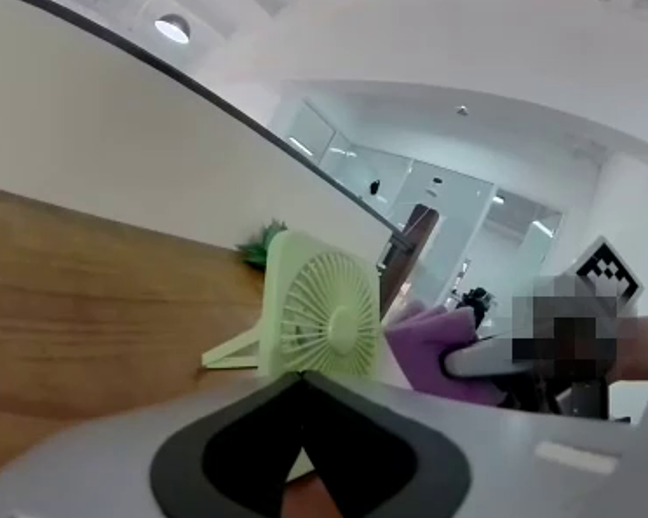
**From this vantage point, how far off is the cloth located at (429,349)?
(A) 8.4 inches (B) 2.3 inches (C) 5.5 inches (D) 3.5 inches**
(A) 8.4 inches

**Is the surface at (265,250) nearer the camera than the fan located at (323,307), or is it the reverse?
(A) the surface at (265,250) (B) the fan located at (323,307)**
(B) the fan located at (323,307)

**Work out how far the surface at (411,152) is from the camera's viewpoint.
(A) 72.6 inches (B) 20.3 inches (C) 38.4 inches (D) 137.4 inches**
(D) 137.4 inches

